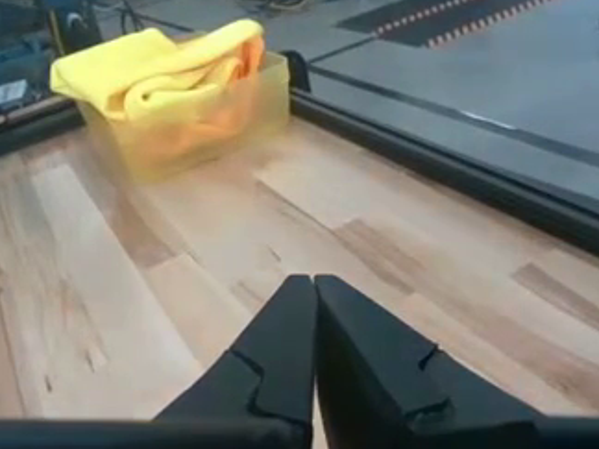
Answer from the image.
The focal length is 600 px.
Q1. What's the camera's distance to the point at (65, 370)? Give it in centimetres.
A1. The point at (65, 370) sits about 35.9 centimetres away.

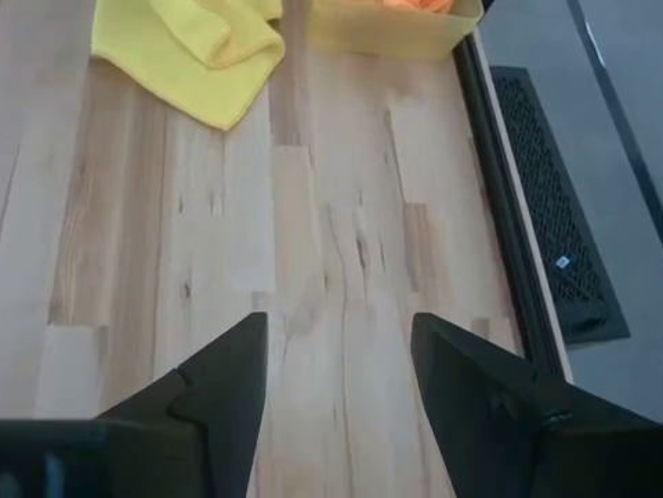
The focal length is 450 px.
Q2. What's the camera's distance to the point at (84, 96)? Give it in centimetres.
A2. The point at (84, 96) sits about 40.0 centimetres away.

